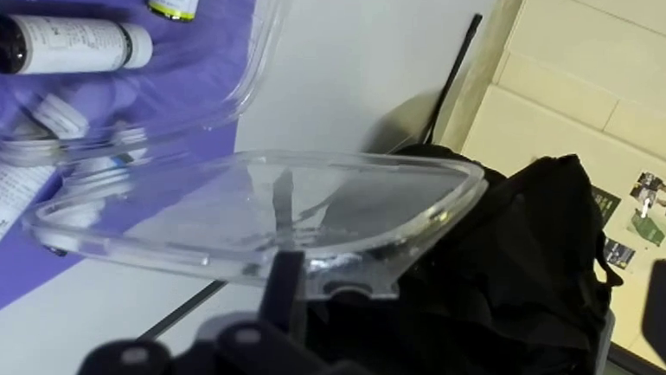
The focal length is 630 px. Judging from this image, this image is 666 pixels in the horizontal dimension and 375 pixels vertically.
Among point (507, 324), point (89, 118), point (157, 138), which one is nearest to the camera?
point (89, 118)

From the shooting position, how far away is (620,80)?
164.63 inches

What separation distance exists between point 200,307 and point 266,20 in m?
0.274

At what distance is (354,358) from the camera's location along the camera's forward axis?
2.451ft

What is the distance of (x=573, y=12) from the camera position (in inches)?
163.06

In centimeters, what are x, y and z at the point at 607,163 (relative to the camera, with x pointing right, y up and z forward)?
(196.6, 17.3, 447.0)

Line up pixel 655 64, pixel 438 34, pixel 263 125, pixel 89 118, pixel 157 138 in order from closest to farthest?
pixel 89 118, pixel 157 138, pixel 263 125, pixel 438 34, pixel 655 64

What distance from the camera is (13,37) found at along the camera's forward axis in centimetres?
26.2

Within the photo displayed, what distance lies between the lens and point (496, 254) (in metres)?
0.681

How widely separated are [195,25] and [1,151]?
0.454 ft

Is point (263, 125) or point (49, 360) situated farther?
point (263, 125)

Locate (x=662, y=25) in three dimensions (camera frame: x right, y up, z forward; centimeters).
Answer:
(205.3, 100.9, 390.7)

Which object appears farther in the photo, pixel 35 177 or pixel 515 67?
pixel 515 67

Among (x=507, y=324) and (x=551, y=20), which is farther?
(x=551, y=20)

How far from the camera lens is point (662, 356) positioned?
14.6cm

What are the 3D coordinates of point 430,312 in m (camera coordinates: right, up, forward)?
(0.108, -0.138, 0.696)

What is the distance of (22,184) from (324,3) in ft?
0.970

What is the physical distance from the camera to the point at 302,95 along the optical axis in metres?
0.567

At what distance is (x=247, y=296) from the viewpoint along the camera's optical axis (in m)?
0.683

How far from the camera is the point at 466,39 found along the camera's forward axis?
0.958 m

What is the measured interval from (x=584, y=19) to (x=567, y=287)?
12.610ft

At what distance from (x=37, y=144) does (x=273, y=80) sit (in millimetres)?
234

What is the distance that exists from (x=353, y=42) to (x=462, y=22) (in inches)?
14.05
